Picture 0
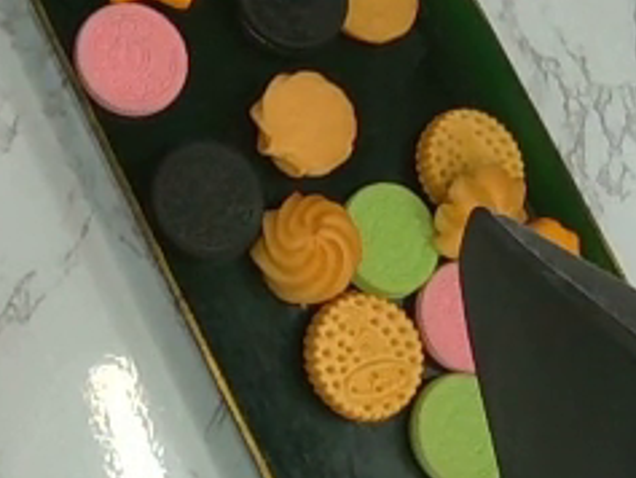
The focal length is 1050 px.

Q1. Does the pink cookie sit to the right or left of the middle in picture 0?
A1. left

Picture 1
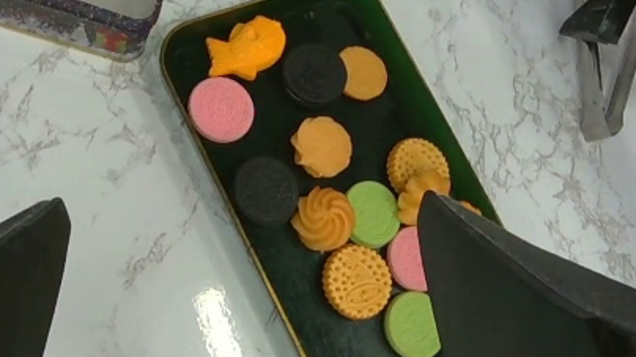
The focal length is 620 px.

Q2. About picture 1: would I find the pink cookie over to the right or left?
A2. left

